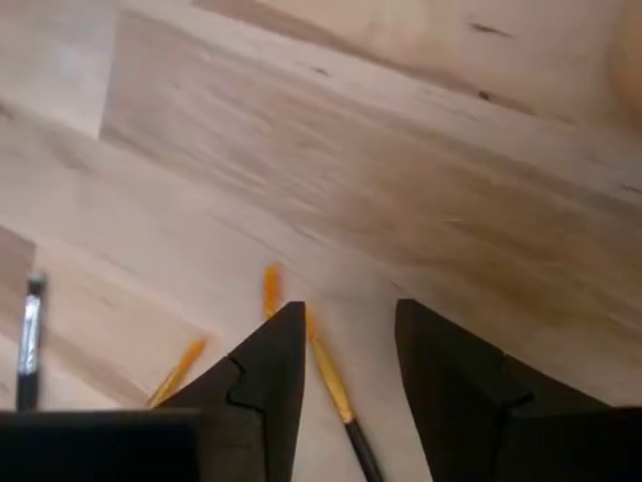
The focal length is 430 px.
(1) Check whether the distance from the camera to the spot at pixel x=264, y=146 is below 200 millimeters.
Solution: Yes
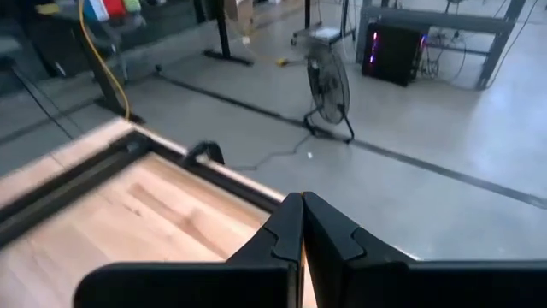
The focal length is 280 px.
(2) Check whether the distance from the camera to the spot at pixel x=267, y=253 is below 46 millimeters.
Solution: No
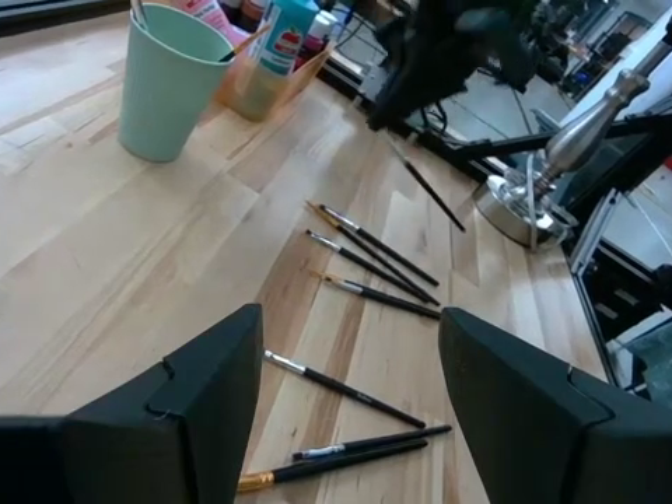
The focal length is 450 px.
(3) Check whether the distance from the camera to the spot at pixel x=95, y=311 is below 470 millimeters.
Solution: Yes
